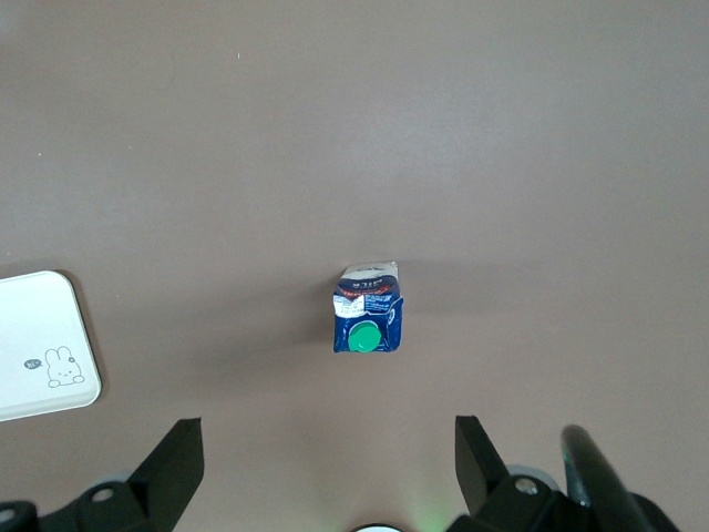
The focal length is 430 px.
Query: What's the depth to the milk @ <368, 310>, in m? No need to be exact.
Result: It's 0.44 m away.
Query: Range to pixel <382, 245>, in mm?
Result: The camera is 628 mm from pixel <382, 245>.
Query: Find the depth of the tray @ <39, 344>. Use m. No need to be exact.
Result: The tray @ <39, 344> sits about 0.66 m away.
